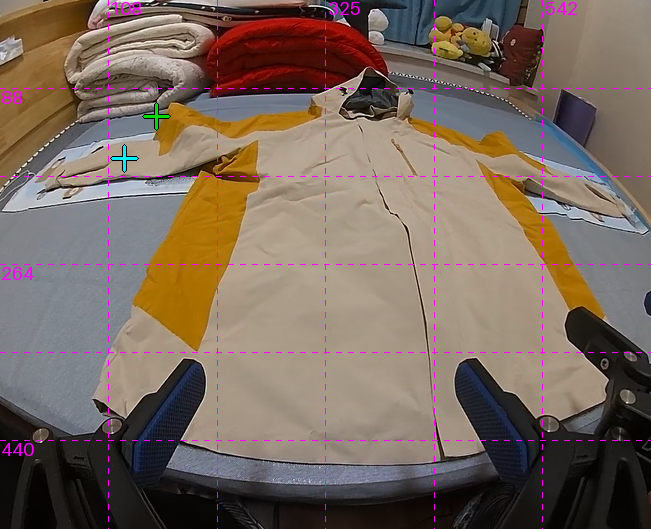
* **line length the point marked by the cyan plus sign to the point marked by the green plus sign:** 0.324 m.
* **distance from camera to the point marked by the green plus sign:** 0.725 m.
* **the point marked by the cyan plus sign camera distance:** 0.511 m.
